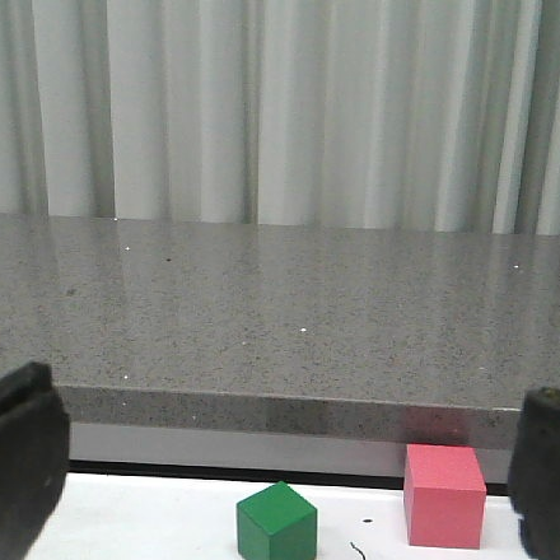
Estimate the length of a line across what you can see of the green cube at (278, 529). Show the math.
Actual span ≈ 7.4 cm
Edge pixels: (239, 553), (315, 507)
Span in the image = sqrt((315 - 239)^2 + (553 - 507)^2) = 89 px
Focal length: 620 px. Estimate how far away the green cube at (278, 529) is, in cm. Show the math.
Distance = focal length * actual span / span in the image = 620 * 7.4 / 89 = 51.6 cm
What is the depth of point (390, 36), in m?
1.056
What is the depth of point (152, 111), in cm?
115.9
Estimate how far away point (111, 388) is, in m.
0.592
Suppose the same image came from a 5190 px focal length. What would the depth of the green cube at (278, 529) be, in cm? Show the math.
Distance = focal length * actual span / span in the image = 5190 * 7.4 / 89 = 431.5 cm
